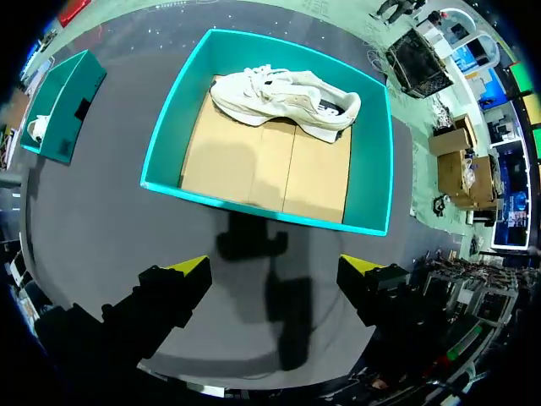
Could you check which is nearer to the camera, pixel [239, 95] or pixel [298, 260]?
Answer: pixel [239, 95]
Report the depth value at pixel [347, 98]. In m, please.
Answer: 0.293 m
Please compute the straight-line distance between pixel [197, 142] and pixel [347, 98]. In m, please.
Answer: 0.307 m
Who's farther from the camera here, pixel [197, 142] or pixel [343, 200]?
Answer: pixel [343, 200]
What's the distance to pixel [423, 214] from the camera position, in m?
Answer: 1.476 m
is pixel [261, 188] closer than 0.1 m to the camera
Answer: no
